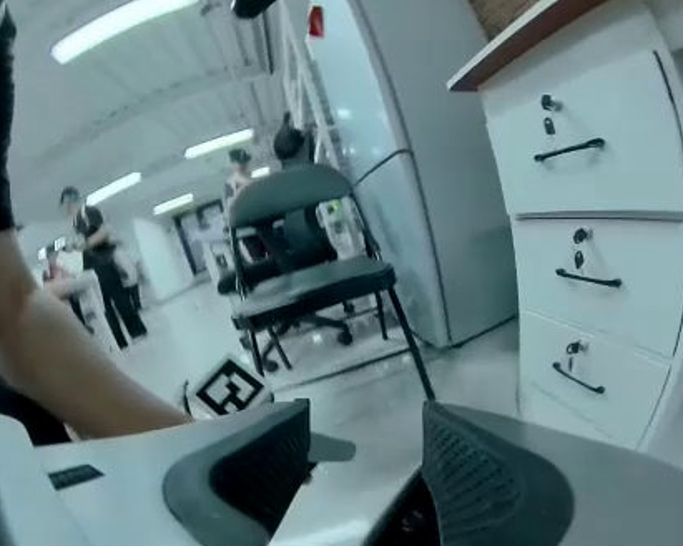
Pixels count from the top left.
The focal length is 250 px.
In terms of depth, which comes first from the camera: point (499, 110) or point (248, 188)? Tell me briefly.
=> Looking at point (499, 110) and point (248, 188), what sits nearer the lens is point (499, 110).
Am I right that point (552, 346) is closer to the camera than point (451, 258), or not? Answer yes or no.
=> yes
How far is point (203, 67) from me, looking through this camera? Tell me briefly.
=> The camera is separated from point (203, 67) by 231.4 cm.
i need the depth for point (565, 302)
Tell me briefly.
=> In this image, the depth of point (565, 302) is roughly 32.6 cm.
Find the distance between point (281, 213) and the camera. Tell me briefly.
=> The range from the camera to point (281, 213) is 85.7 cm.
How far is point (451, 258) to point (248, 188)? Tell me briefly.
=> A straight line from point (451, 258) to point (248, 188) would be 73.0 cm long.
